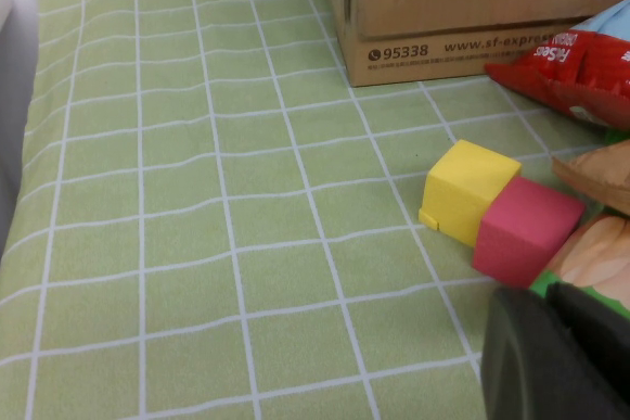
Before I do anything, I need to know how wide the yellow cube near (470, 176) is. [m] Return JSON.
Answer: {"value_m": 0.034}
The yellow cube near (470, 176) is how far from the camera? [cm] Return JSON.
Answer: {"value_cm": 33.3}
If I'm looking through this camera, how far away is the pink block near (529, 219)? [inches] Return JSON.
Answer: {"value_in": 12.1}
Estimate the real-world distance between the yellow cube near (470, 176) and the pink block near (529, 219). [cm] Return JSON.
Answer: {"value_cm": 3.8}
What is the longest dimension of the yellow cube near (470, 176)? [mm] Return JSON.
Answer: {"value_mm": 49}
